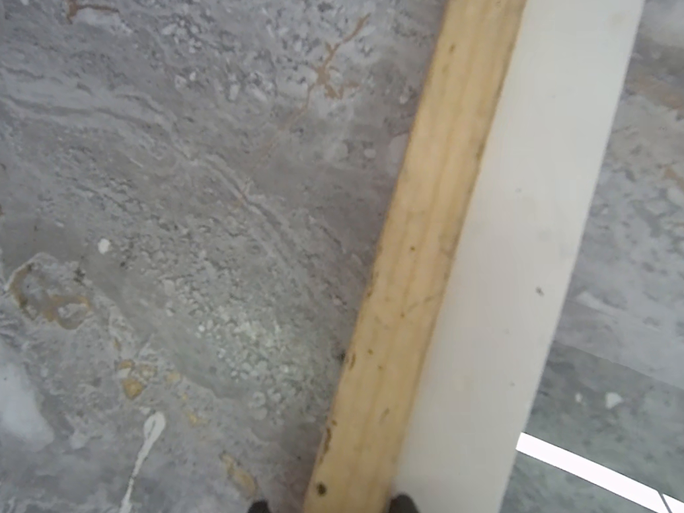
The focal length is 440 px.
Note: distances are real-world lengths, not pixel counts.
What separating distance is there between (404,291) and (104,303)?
0.246ft

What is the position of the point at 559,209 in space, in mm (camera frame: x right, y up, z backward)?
(49, 10, -102)

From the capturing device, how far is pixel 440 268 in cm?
8.6

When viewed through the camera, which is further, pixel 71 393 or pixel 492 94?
pixel 71 393

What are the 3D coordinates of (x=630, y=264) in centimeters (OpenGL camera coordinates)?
(6.6, -0.2, -10.4)

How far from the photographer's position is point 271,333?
0.107m

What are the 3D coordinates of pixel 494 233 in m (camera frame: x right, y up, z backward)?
(0.034, 0.005, -0.101)

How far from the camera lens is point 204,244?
10.8 centimetres

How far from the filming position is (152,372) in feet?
0.353

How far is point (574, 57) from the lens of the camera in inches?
4.05

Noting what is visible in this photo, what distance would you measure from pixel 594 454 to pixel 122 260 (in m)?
0.120

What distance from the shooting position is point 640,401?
102 mm

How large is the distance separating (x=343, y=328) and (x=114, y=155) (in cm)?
7.0

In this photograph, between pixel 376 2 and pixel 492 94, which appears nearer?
pixel 492 94

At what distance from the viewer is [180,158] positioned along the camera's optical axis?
0.360 feet

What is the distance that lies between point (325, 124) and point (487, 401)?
0.071 m

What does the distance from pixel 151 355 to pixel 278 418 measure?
0.113 feet

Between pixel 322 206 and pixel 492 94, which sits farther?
pixel 322 206

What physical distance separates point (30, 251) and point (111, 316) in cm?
2.6

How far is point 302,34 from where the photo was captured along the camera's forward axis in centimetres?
11.0

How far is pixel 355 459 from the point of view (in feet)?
0.279
